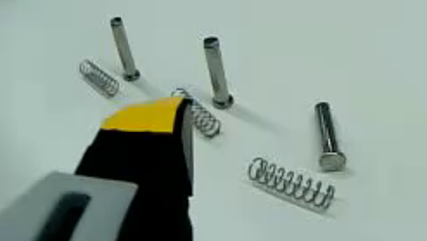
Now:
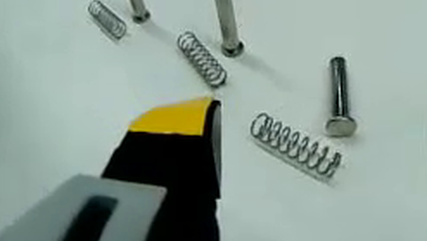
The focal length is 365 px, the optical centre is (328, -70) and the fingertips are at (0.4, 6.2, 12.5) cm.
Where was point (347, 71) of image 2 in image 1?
[332, 115]
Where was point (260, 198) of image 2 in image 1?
[260, 234]
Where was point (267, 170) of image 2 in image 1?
[265, 208]
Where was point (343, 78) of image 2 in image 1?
[329, 121]
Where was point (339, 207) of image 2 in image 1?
[336, 237]
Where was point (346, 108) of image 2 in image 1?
[335, 146]
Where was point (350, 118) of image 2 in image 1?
[339, 153]
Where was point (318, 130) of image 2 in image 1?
[311, 168]
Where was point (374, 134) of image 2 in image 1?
[364, 169]
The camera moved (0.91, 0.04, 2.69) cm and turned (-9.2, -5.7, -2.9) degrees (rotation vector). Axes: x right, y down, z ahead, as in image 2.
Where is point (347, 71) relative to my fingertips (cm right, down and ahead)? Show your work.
Match in image 1: (332, 115)
Lens distortion: too large to triangulate
Depth by eye ≈ 23.2 cm
Right of the camera ≈ 1.3 cm
Down from the camera ≈ 9.5 cm
Offset = (right, down, depth) - fingertips = (1.3, 9.5, 23.2) - (0.4, 6.2, 12.5) = (0.9, 3.3, 10.7) cm
Is that point where the fingertips would close? no
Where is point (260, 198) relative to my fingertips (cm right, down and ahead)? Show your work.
Match in image 1: (260, 234)
Lens distortion: too large to triangulate
Depth by eye ≈ 14.3 cm
Right of the camera ≈ -3.4 cm
Down from the camera ≈ 13.2 cm
Offset = (right, down, depth) - fingertips = (-3.4, 13.2, 14.3) - (0.4, 6.2, 12.5) = (-3.8, 7.0, 1.8) cm
Is that point where the fingertips would close? no
